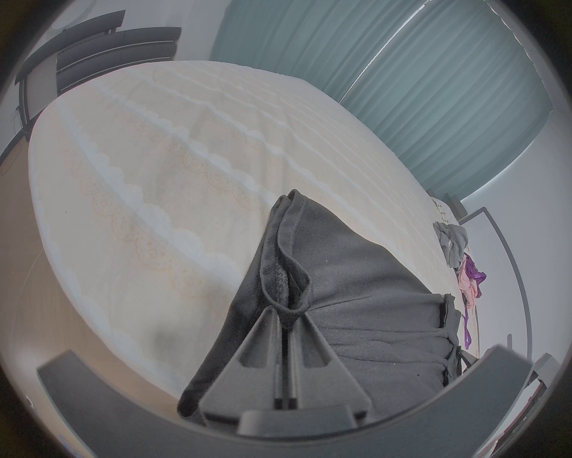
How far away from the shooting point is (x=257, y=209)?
0.13 m

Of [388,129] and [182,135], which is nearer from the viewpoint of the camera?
[182,135]

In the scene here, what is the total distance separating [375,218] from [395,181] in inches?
13.57

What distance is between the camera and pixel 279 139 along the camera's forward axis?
0.660 feet

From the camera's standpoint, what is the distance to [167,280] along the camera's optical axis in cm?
7.5

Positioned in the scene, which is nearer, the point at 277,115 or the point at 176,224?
the point at 176,224

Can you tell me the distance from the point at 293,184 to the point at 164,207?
0.13m

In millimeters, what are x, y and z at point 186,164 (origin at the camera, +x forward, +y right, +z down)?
(114, -86, -56)

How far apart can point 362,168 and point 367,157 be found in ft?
0.39

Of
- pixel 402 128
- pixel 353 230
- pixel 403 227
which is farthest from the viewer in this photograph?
pixel 402 128

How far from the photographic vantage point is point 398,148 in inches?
47.23

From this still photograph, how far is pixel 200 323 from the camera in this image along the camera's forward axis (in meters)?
0.07

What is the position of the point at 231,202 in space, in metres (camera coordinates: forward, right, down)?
(0.120, -0.044, -0.021)

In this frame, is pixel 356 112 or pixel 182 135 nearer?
pixel 182 135

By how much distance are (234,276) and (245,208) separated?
2.19 inches

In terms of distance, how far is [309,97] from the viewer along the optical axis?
0.51 meters

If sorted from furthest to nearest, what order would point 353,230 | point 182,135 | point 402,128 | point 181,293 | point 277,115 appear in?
1. point 402,128
2. point 277,115
3. point 353,230
4. point 182,135
5. point 181,293

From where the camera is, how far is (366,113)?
1.11 m

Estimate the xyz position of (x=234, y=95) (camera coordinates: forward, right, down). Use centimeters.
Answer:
(21.9, -9.4, -24.5)

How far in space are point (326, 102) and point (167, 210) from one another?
0.89m

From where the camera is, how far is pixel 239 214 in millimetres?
119

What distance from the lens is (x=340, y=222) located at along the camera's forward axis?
0.17 meters

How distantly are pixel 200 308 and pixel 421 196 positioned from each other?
1.07m
